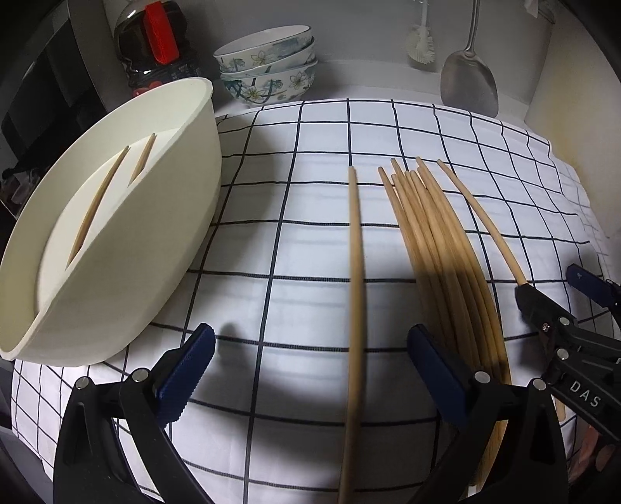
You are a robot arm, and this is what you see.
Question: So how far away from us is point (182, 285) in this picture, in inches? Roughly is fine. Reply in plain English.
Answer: Measured from the camera, point (182, 285) is 5 in away.

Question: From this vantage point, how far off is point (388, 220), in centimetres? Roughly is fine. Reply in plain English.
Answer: The camera is separated from point (388, 220) by 15 cm.

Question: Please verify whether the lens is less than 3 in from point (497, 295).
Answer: no

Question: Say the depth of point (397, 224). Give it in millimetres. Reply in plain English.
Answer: From the viewpoint of this photo, point (397, 224) is 148 mm away.

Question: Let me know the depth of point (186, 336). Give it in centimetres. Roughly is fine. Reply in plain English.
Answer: From the lens, point (186, 336) is about 12 cm away.

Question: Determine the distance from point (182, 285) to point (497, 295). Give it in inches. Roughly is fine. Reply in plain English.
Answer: Taking depth into account, point (182, 285) and point (497, 295) are 8 in apart.

